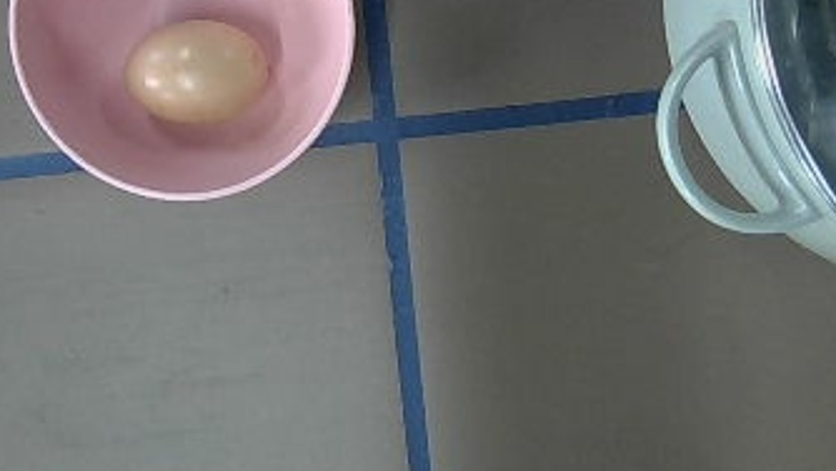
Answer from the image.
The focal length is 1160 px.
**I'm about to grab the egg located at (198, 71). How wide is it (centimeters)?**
5.9

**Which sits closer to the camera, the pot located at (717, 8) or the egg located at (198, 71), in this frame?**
pot

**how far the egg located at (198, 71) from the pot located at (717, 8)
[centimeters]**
20.5

